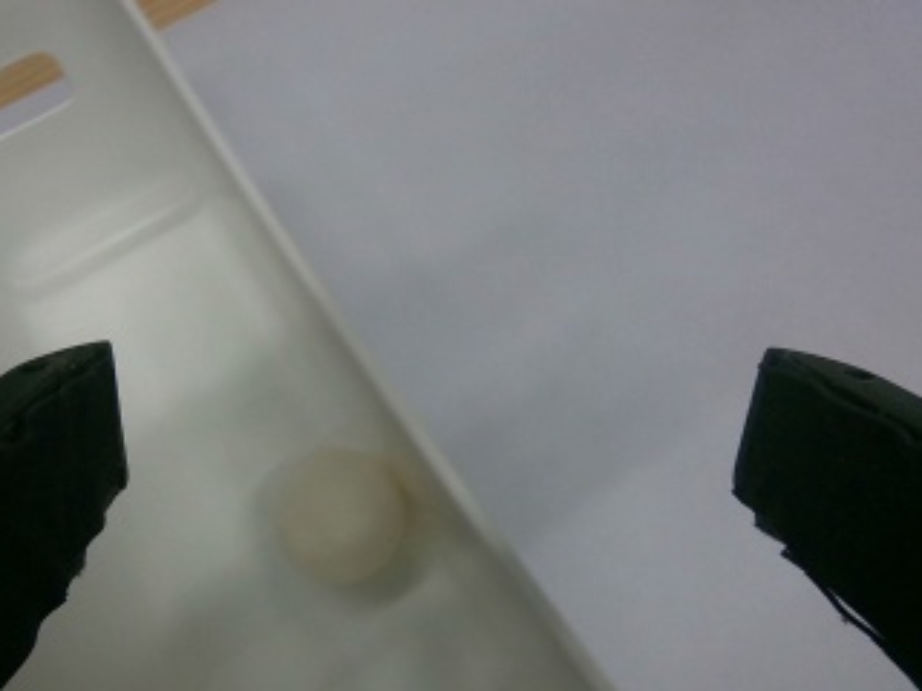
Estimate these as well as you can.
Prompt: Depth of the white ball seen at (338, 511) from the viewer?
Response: about 21.2 cm

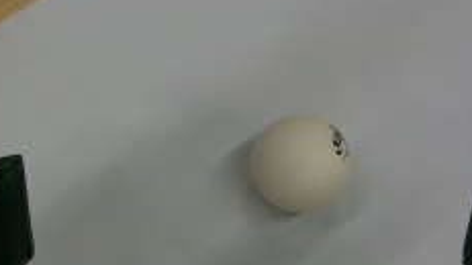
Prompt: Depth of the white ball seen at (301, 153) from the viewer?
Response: about 16.6 cm

